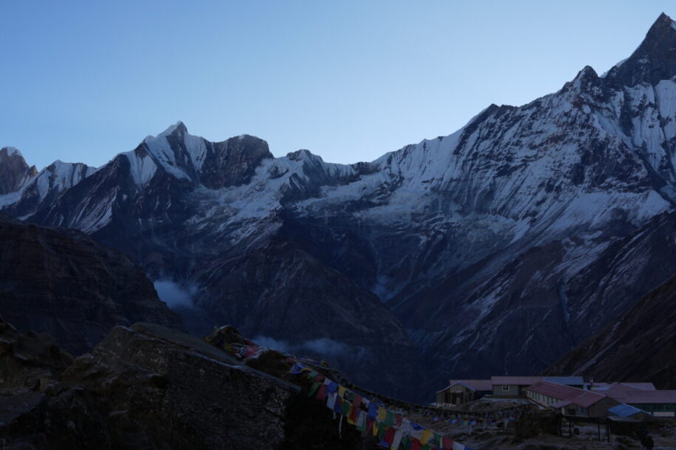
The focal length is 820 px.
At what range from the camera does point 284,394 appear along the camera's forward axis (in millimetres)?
13184

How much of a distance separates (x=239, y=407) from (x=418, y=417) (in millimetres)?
49808

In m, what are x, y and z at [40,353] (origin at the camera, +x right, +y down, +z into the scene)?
(-6.14, 2.65, 17.03)

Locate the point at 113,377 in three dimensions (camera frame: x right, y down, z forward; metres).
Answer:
(-3.65, 2.47, 13.43)

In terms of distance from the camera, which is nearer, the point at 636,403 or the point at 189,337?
the point at 189,337

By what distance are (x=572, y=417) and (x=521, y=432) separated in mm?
14160

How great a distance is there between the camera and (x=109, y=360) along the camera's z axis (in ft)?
47.2

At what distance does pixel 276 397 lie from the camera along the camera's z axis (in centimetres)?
1310

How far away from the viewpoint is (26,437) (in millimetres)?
10594

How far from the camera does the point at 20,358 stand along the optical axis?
52.2ft

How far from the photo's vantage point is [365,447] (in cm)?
2262

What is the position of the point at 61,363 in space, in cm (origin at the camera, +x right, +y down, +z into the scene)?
(-570, 285, 1701)

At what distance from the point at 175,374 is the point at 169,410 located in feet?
2.10

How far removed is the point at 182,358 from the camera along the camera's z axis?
1326 cm

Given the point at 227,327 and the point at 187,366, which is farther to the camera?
the point at 227,327

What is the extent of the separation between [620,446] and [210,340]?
97.9 feet

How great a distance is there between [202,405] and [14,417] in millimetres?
2952

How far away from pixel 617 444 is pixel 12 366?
1398 inches

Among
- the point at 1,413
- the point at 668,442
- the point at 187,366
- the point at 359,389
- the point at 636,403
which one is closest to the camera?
the point at 1,413

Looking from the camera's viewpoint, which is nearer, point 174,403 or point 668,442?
point 174,403

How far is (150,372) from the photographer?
1332 cm

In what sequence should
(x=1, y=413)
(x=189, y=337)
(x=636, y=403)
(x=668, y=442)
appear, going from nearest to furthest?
(x=1, y=413), (x=189, y=337), (x=668, y=442), (x=636, y=403)

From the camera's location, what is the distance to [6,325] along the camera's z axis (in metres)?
17.4
